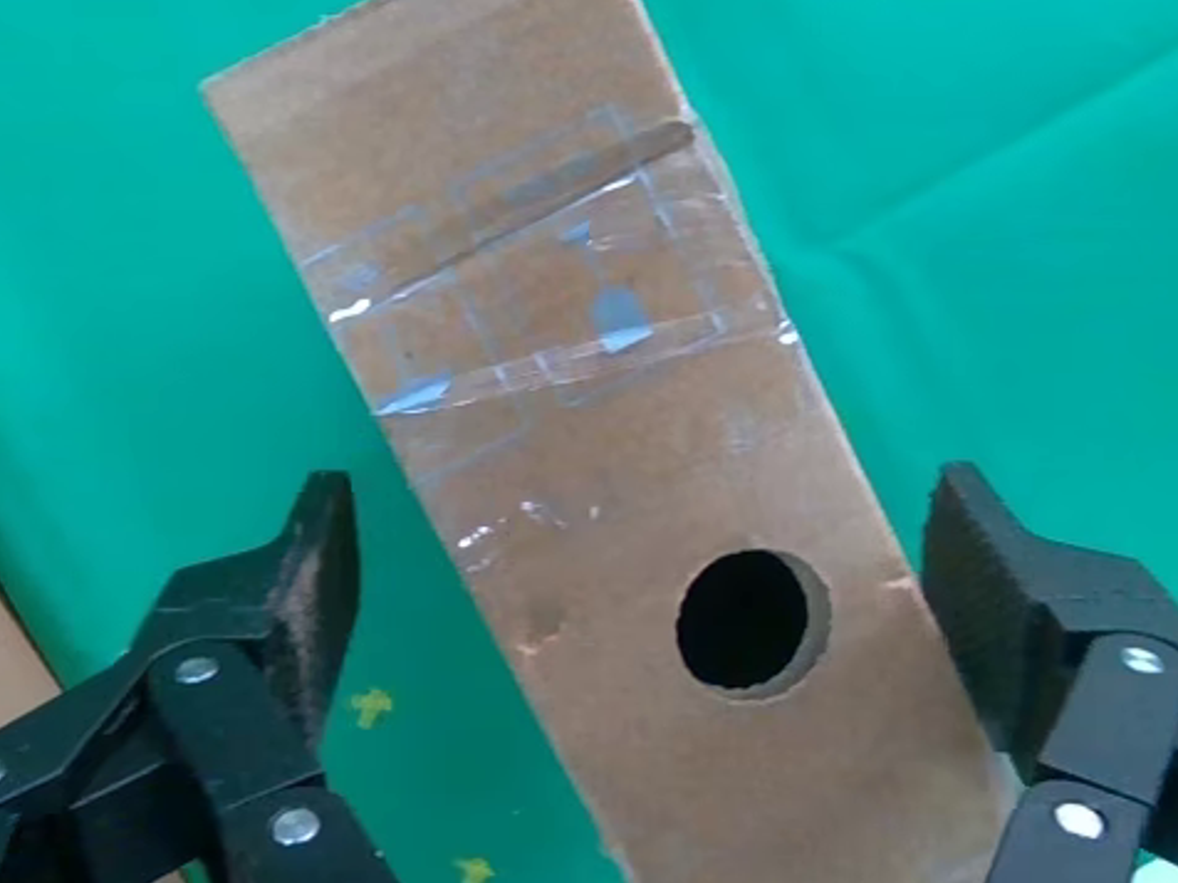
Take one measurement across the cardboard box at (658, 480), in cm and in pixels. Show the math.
True span: about 4.9 cm
Edges: (468, 576), (822, 399)
Apparent span = sqrt((822 - 468)^2 + (576 - 399)^2) = 396 px
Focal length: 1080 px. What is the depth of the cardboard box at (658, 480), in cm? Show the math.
Depth = focal length * true span / apparent span = 1080 * 4.9 / 396 = 13.4 cm
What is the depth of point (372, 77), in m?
0.123
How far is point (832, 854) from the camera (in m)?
0.140
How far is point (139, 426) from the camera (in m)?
0.359
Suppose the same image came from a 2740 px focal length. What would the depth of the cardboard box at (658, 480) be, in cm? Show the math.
Depth = focal length * true span / apparent span = 2740 * 4.9 / 396 = 33.9 cm
